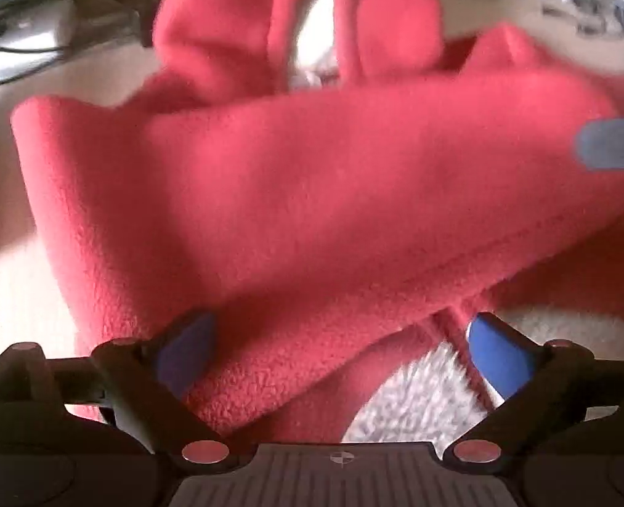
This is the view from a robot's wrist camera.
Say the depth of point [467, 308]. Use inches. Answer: 6 in
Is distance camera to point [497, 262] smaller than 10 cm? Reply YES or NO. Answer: NO
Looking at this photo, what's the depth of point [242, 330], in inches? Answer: 6 in
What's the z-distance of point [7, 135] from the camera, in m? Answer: 0.22 m
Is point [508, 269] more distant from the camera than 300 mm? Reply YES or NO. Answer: NO
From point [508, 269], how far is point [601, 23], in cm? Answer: 34 cm
